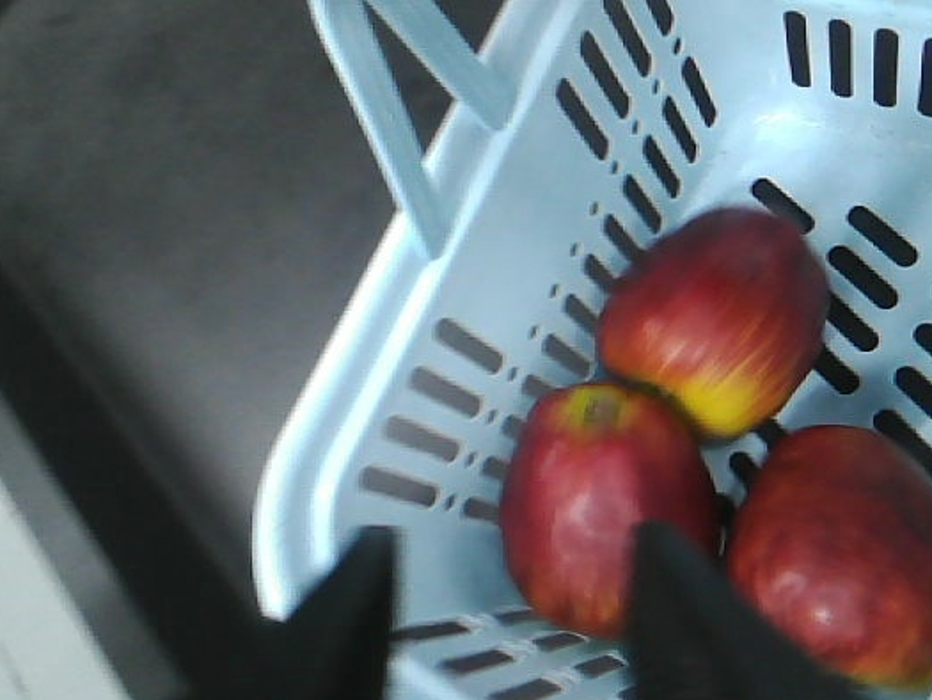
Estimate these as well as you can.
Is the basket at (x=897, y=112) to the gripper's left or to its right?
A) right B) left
A
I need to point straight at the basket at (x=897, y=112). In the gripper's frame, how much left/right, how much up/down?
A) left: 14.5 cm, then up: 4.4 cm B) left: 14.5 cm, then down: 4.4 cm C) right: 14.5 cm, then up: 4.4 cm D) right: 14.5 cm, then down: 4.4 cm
C
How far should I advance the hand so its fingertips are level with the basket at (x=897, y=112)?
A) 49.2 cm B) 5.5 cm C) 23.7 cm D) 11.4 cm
C
